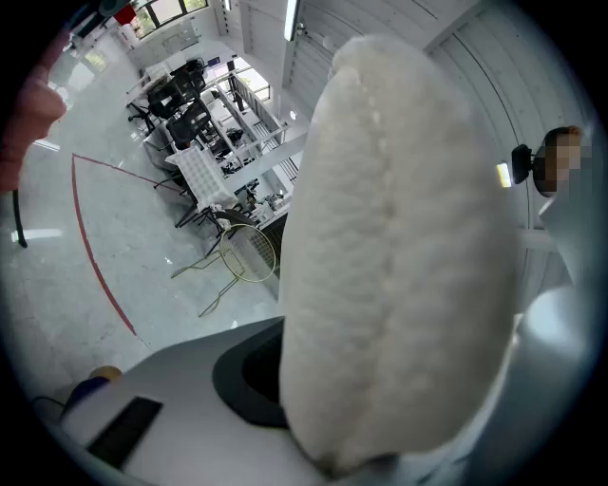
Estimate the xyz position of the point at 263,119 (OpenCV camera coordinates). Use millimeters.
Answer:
(-712, -2258, 2078)

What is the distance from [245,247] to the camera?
251.3 centimetres

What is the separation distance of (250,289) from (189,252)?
1041mm

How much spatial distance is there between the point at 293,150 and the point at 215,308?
2.751 meters

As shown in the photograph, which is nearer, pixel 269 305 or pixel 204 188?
pixel 204 188

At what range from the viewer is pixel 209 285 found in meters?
1.197

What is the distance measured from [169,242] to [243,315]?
1.032 metres

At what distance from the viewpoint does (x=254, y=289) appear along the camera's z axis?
2074 millimetres

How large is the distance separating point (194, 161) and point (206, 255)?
0.959 m

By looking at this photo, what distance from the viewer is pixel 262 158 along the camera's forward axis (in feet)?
7.459

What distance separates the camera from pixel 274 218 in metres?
4.241

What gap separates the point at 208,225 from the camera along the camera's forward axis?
75.04 inches

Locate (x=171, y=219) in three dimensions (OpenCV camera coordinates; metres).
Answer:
(-1.315, -0.232, 1.129)

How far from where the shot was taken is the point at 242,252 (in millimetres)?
2519

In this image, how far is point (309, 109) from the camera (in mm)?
2268

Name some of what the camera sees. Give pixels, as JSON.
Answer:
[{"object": "fluffy cushion", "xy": [408, 255]}]
